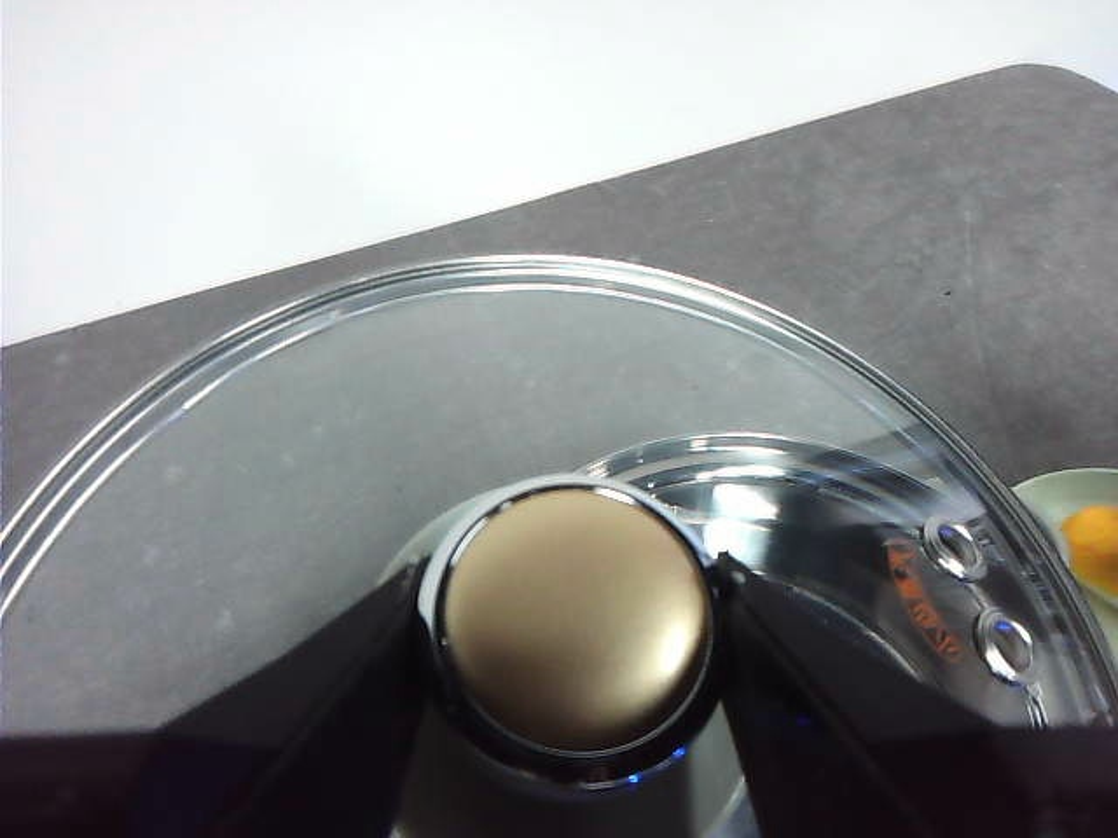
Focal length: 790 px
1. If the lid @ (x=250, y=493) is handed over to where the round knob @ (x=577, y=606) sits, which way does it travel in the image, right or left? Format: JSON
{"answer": "right"}
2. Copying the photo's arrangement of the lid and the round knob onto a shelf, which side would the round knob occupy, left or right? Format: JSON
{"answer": "right"}
